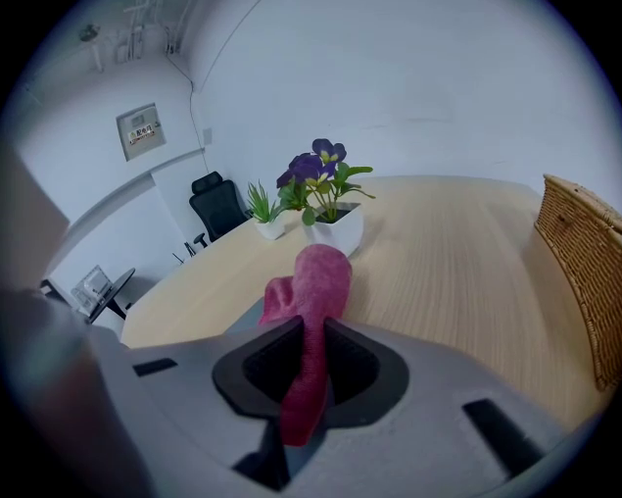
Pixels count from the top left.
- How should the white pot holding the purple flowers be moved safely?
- Grip the pot and keep it upright.
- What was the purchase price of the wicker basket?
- The photo cannot show this.
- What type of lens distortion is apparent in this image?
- Wide-angle fisheye distortion
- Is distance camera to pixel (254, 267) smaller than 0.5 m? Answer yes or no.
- yes
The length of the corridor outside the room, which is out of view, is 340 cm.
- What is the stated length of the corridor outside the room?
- The corridor is stated to be 340 cm long.
